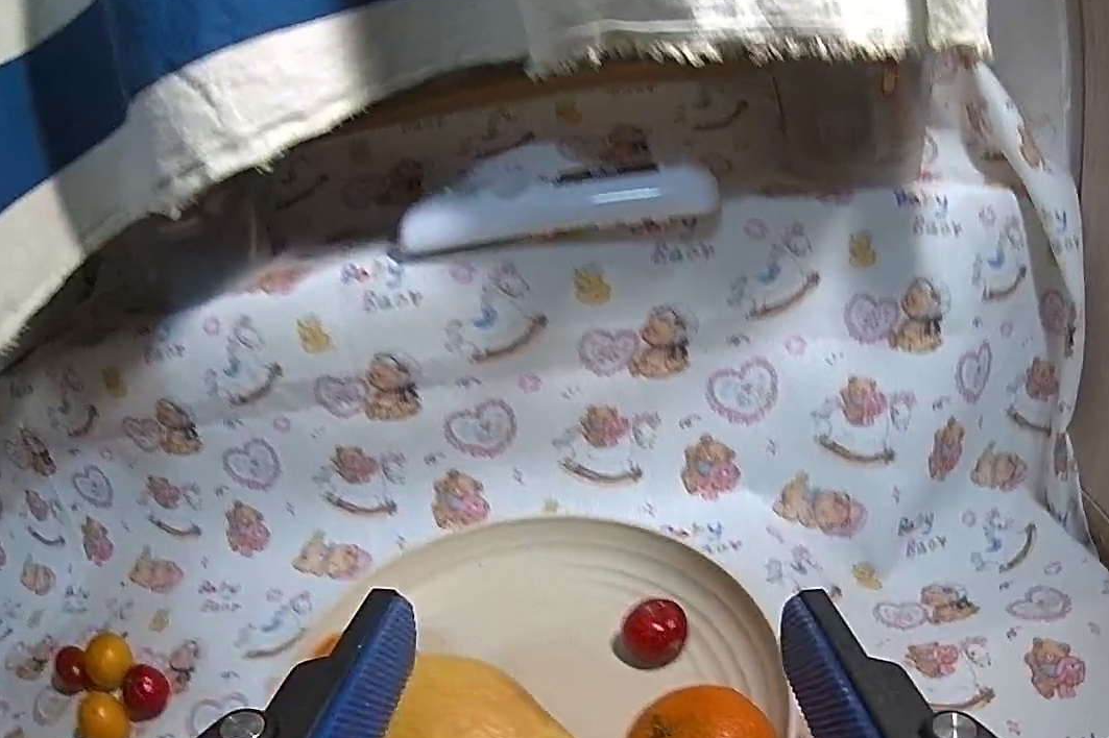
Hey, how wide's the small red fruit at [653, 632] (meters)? 0.025
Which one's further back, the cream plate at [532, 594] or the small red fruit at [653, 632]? cream plate
